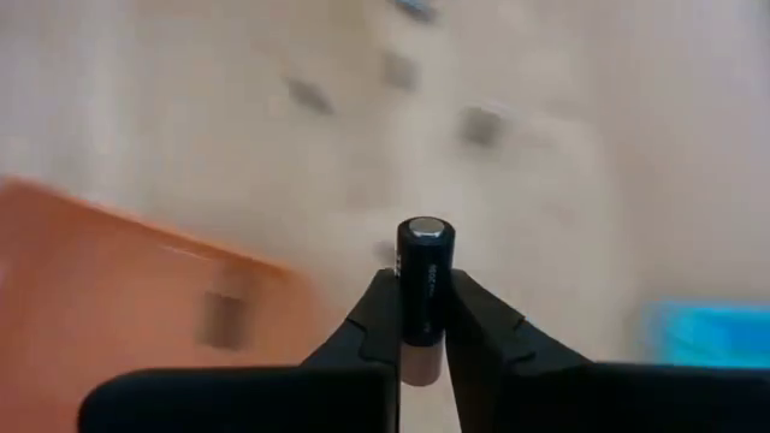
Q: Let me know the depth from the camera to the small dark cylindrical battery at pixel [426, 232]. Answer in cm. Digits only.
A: 8.5
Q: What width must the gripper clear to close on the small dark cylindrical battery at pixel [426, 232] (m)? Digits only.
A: 0.012
